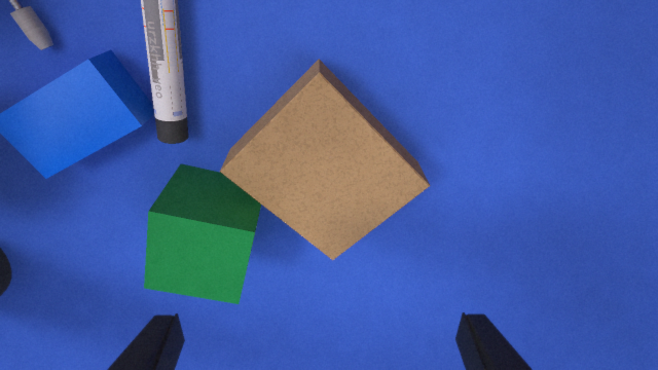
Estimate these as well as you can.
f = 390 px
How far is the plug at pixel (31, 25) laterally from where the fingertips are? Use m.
0.152 m to the left, more or less.
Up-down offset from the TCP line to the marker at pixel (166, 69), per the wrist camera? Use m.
Estimate: 0.057 m up.
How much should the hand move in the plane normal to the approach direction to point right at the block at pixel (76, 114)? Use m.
Move 0.134 m to the left and 0.035 m up to align with the block at pixel (76, 114).
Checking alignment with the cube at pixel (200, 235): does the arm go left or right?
The answer is left.
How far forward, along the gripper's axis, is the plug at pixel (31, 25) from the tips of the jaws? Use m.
About 0.132 m, forward only.
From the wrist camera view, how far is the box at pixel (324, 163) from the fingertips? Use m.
Roughly 0.108 m.
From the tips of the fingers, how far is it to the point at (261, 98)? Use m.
Close to 0.150 m.
